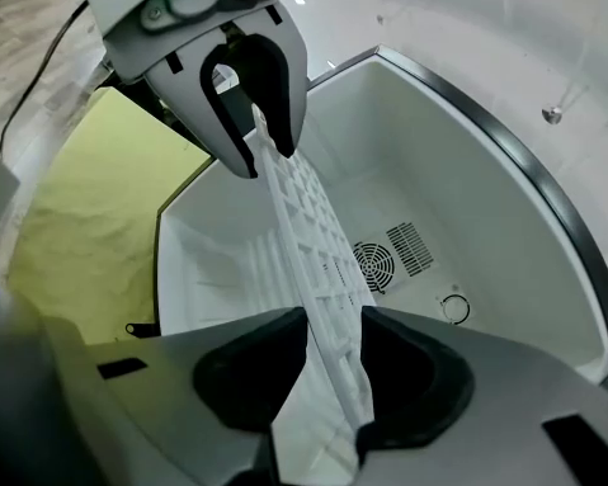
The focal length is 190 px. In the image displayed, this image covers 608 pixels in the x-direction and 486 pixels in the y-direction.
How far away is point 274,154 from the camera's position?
0.487 ft

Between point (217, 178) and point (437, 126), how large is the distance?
29.8 cm

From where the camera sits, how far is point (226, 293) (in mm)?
362

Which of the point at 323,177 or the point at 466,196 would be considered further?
the point at 323,177

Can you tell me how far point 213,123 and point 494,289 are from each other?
32.2 cm

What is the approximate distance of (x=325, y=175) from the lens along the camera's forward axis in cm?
34.1

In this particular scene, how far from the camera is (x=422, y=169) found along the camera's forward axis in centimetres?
22.6

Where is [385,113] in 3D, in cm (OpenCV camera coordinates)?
(11.3, -18.5, 22.0)

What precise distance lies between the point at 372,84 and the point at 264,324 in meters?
0.28

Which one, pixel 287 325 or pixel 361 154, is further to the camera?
pixel 361 154

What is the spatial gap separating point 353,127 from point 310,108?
0.256 feet

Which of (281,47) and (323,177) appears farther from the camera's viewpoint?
(323,177)

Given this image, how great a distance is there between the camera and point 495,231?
0.412 ft

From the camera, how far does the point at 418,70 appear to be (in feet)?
0.41

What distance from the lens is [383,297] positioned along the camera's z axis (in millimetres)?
297

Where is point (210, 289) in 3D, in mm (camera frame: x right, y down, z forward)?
(-166, 85, 335)

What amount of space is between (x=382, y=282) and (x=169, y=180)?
1.651 ft

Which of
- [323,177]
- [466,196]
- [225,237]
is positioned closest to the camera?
[466,196]

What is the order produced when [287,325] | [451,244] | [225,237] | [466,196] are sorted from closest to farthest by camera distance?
[287,325]
[466,196]
[451,244]
[225,237]

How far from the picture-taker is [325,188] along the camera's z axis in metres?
0.38

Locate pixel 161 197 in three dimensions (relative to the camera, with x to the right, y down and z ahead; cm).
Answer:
(-31.2, -8.7, 37.3)

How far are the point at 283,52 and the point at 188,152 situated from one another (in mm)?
522

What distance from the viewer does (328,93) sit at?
0.648 ft
